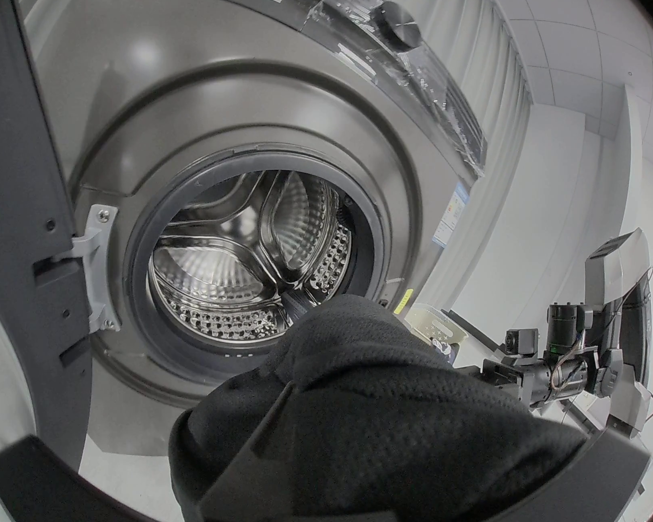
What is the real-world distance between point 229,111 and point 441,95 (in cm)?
24.9

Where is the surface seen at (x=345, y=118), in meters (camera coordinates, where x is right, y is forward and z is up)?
(0.020, 0.185, 0.141)

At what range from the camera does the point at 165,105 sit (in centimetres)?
10.9

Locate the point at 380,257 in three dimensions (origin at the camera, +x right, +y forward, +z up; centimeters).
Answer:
(7.6, 29.0, 0.5)

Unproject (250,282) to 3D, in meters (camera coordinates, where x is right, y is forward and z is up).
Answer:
(-0.206, 0.540, -0.058)

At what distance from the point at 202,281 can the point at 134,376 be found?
0.991ft

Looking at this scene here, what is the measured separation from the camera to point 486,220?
1.738 m

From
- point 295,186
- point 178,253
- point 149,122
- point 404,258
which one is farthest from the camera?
point 295,186

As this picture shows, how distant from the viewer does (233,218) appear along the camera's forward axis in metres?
0.431

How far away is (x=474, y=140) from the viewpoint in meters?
0.276

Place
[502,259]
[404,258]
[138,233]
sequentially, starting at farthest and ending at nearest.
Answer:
1. [502,259]
2. [404,258]
3. [138,233]

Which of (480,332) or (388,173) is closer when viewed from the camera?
(388,173)

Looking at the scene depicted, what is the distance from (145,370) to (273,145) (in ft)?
0.967

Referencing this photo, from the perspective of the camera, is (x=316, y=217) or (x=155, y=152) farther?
(x=316, y=217)

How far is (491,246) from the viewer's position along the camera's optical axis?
1.926 meters

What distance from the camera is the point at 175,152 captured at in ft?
0.426

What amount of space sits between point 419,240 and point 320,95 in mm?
243

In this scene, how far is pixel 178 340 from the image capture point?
228 mm

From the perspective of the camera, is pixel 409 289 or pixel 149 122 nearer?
pixel 149 122

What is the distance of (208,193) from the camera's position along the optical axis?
390mm

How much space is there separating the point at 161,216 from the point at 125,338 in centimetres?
14.8

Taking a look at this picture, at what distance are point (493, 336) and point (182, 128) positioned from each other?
106.74 inches

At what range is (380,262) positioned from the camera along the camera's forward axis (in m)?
0.293
